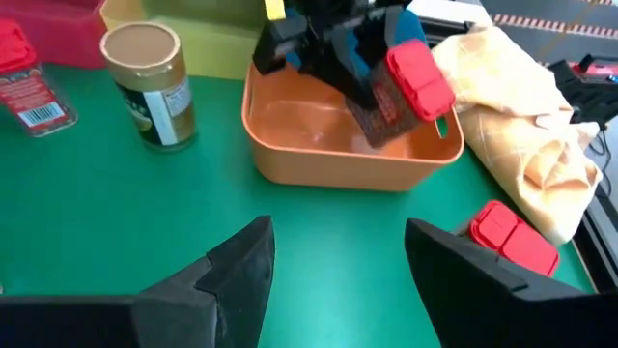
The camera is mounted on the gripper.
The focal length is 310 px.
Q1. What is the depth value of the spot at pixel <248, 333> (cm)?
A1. 7.7 cm.

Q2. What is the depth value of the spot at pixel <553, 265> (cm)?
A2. 23.3 cm.

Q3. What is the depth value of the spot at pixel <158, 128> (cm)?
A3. 28.9 cm.

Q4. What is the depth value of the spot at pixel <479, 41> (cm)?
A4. 42.6 cm.

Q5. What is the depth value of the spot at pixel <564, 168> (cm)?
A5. 34.6 cm.

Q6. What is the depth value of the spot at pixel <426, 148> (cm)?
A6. 34.0 cm.

